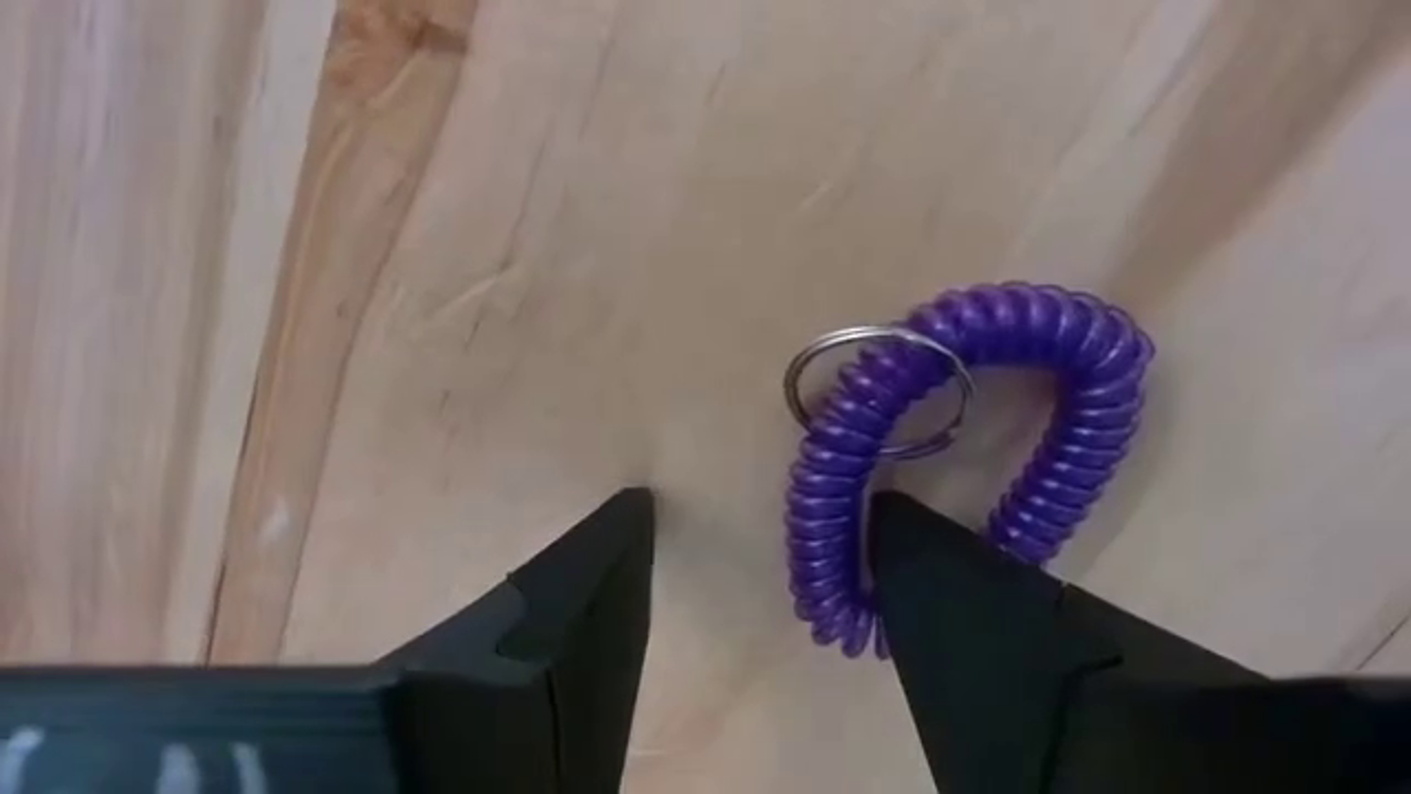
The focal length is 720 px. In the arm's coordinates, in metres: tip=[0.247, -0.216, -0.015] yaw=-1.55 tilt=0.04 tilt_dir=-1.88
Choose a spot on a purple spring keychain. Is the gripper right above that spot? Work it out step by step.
Purple spring keychain: pixel (1037, 331)
Where the gripper would land: (777, 528)
Gap right in the image ≈ 0.028 m
Gap up in the image ≈ 0.035 m
Image right, in the arm's axes = (cos(yaw), sin(yaw)) = (cos(-1.55), sin(-1.55)) = (0.021, -1.000)
Image up, in the arm's axes = (-sin(yaw), cos(yaw)) = (1.000, 0.021)
Move = gap right * image right + gap up * image up = 0.028 * (0.021, -1.000) + 0.035 * (1.000, 0.021) = (0.036, -0.027) m
Target = tip + move = (0.247, -0.216) + (0.036, -0.027) = (0.283, -0.243) m
Length of the move = sqrt(0.036^2 + (-0.027)^2) = 0.045 m
Lined up (within 0.02 m)? 0.045 >= 0.02, so no
